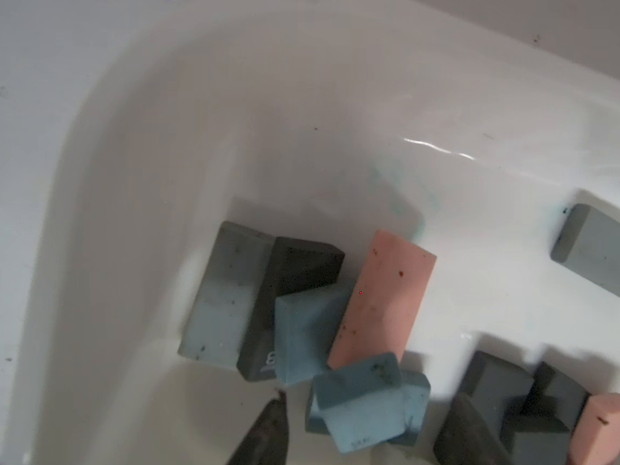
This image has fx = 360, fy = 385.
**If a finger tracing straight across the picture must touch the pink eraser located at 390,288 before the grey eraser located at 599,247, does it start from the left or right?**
Left.

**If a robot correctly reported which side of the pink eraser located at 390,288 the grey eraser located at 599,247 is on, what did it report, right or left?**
Right.

